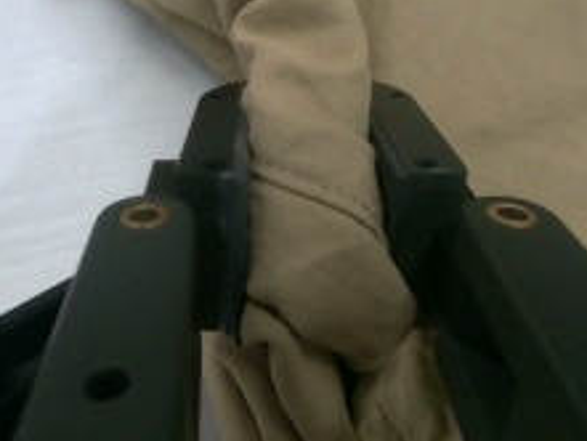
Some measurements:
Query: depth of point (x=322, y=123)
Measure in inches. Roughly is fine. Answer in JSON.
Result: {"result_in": 4}
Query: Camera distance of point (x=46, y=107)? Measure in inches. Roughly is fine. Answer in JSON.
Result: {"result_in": 6}
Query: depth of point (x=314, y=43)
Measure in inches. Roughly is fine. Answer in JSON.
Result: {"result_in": 4}
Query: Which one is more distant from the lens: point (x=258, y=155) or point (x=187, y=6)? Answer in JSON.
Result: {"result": "point (x=187, y=6)"}
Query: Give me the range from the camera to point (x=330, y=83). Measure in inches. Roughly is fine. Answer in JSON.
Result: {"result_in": 4}
